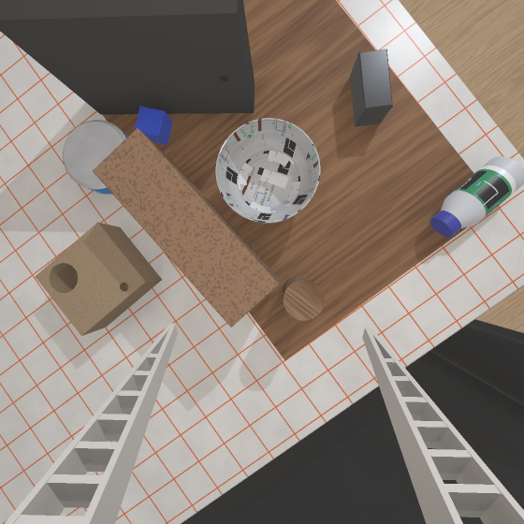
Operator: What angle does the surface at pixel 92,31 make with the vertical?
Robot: 0 deg
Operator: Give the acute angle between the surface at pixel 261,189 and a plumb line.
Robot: 90 deg
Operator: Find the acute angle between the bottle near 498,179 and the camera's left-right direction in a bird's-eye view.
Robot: 41 deg
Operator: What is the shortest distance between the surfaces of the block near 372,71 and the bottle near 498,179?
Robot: 119 millimetres
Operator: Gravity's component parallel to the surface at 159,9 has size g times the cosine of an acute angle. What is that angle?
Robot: 90 deg
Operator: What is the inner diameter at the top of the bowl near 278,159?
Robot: 110 millimetres
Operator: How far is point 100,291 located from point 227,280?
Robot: 171 millimetres
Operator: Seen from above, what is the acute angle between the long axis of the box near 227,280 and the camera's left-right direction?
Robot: 48 deg
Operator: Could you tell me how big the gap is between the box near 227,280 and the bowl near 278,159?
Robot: 14 millimetres
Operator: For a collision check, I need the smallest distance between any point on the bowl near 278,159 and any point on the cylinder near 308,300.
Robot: 64 millimetres
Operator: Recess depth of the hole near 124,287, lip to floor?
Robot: 12 millimetres
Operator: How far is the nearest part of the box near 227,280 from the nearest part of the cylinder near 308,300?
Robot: 9 millimetres
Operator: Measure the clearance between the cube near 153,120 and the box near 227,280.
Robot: 28 millimetres
